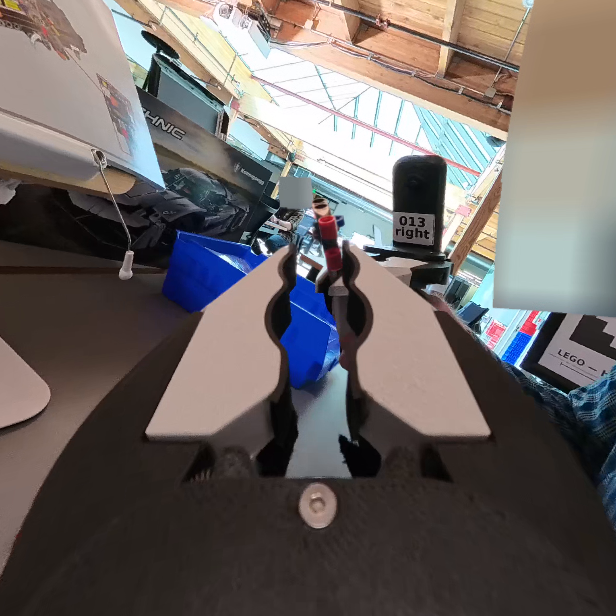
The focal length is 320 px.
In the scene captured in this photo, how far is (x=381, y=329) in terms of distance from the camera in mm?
87

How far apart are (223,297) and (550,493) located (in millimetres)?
87

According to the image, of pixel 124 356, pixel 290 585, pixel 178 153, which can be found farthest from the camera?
pixel 178 153

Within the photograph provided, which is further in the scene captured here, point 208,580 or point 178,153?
point 178,153

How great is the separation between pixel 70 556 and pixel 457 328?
0.088m

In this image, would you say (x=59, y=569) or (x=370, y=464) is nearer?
(x=59, y=569)

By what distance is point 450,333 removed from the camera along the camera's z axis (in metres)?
0.086

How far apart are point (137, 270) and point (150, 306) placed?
0.436 ft

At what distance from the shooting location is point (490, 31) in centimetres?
295.0

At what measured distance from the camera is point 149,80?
62.2cm

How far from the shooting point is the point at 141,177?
0.974ft

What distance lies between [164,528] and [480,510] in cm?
4.6

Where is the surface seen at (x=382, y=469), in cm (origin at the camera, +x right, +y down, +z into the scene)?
(1.3, 2.8, 5.9)

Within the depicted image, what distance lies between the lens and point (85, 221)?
1.583ft

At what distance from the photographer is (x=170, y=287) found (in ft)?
1.656

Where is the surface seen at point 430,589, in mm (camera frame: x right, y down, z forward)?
(16, 35, 44)

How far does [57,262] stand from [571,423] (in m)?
0.640

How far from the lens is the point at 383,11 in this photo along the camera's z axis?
341.0cm

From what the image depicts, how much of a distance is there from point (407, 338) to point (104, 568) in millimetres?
70

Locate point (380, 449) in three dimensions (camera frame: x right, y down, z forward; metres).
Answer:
(0.017, 0.032, 0.077)

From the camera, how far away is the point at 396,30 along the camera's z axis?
11.979 ft

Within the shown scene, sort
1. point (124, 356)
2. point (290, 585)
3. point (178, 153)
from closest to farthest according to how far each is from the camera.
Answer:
point (290, 585), point (124, 356), point (178, 153)
